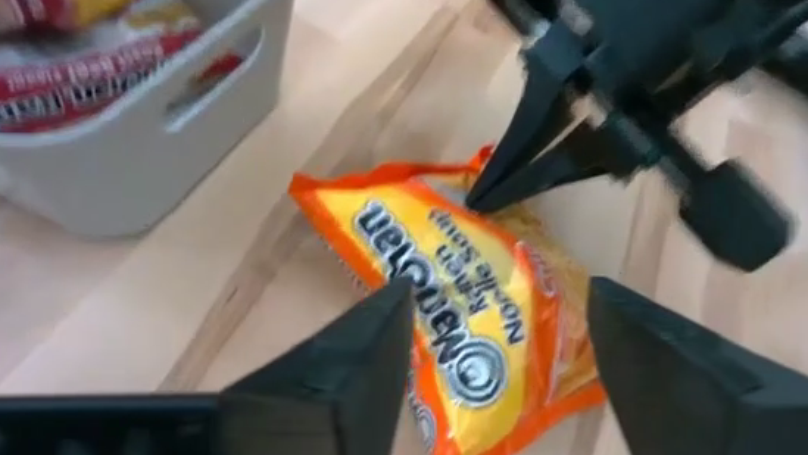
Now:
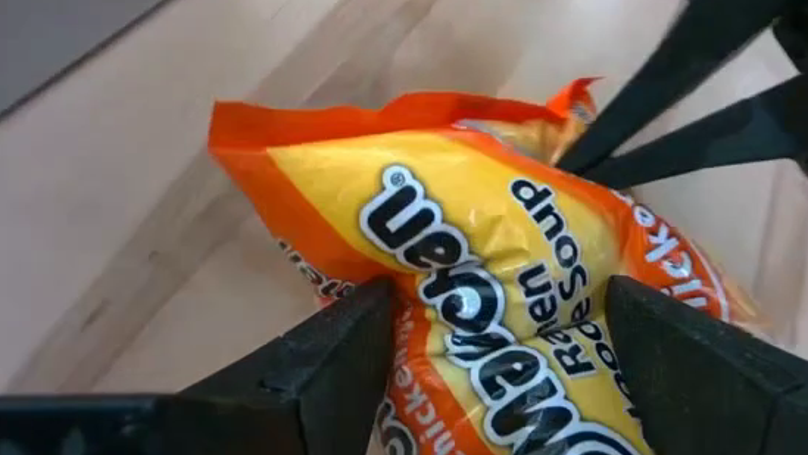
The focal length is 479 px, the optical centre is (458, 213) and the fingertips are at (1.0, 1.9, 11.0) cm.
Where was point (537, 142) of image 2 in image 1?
[462, 184]
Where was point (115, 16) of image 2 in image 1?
[231, 140]
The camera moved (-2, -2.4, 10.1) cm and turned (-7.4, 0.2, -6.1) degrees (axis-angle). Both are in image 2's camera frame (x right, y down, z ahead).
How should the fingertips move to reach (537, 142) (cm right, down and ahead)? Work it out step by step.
Same point in image 1: (462, 184)
Lens distortion: small
Without the rotation = (462, 184) rotated by (7.4, -0.2, 6.1) degrees = (467, 122)
Shift in x = 467 - 537 = -70 px
Pixels from centre = 467 - 458 = 9 px
Depth = (focal length × move right - pixels from centre × move ahead) / shift = (479 × (-2) - 9 × 10.1) / (-70) = (-958 - 90.9) / (-70) = -1048.9 / (-70) = 15.0 cm
Right of the camera = (x - centre x) × depth / focal length = (537 - 458) × 15.0 / 479 = 2.5 cm
Down from the camera = (y - centre y) × depth / focal length = (142 - 213) × 15.0 / 479 = -2.2 cm
Offset = (right, down, depth) - fingertips = (2.5, -2.2, 15.0) - (1.0, 1.9, 11.0) = (1.5, -4.1, 4.0) cm
If I closed now, would that point be between the fingertips? no
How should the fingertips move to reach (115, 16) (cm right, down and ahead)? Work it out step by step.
Same point in image 1: (231, 140)
Lens distortion: small
Without the rotation = (231, 140) rotated by (7.4, -0.2, 6.1) degrees = (234, 50)
Shift in x = 234 - 115 = 119 px
Pixels from centre = 234 - 458 = -224 px
Depth = (focal length × move right - pixels from centre × move ahead) / shift = (479 × (-2) - (-224) × 10.1) / 119 = (-958 - (-2262.4)) / 119 = 1304.4 / 119 = 11.0 cm
Right of the camera = (x - centre x) × depth / focal length = (115 - 458) × 11.0 / 479 = -7.9 cm
Down from the camera = (y - centre y) × depth / focal length = (16 - 213) × 11.0 / 479 = -4.5 cm
Offset = (right, down, depth) - fingertips = (-7.9, -4.5, 11.0) - (1.0, 1.9, 11.0) = (-8.9, -6.4, 0.0) cm
If I closed now, would that point be between the fingertips? no
